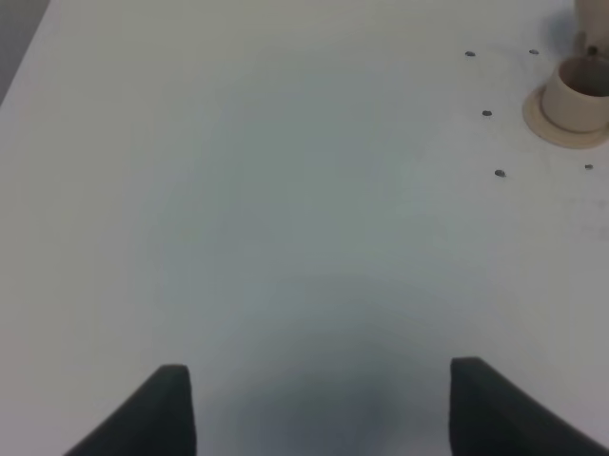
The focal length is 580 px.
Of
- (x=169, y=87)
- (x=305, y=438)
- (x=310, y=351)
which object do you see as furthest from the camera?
(x=169, y=87)

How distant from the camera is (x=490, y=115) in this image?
0.416 m

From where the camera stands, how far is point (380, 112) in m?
0.416

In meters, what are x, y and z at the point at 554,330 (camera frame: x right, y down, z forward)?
(0.133, 0.056, 0.310)

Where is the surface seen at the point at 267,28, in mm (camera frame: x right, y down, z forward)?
(-29, -162, 479)

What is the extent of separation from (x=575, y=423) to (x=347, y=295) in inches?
4.96

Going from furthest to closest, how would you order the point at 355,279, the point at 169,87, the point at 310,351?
1. the point at 169,87
2. the point at 355,279
3. the point at 310,351

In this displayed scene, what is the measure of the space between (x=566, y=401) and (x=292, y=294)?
147mm

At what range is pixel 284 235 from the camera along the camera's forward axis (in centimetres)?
34.6

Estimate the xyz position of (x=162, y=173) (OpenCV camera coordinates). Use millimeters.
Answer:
(-91, -34, 376)

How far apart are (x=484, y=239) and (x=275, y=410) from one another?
0.160m

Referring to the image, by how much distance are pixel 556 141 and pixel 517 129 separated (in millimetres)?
27

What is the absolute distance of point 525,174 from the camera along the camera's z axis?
38.0cm

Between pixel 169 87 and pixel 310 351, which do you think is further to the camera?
pixel 169 87

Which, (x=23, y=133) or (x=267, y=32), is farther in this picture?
(x=267, y=32)

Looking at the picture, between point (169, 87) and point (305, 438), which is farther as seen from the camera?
point (169, 87)

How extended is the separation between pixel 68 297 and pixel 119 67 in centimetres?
20.3

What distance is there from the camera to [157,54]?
1.490 ft

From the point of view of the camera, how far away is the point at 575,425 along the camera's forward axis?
279 millimetres

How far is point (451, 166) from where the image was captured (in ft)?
1.259

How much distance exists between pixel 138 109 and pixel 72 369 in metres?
0.196

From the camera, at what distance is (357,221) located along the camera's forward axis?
1.160 ft

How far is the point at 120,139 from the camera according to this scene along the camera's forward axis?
39.4 centimetres
